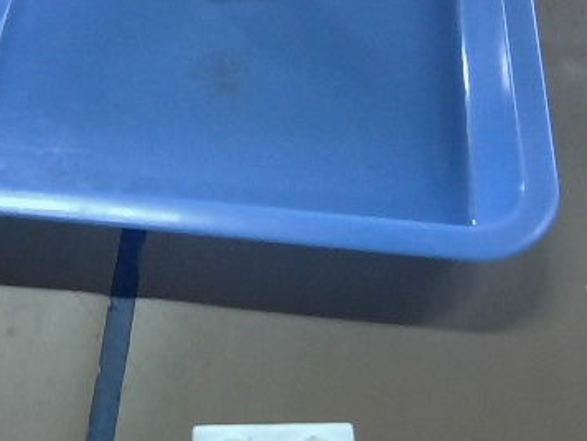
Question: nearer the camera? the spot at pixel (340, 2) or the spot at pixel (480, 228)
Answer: It's the spot at pixel (480, 228).

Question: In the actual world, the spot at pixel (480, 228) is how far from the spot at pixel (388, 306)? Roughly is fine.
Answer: About 5 cm, straight-line.

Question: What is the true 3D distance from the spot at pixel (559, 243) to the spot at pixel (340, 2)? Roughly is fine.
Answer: Around 16 cm, point to point.

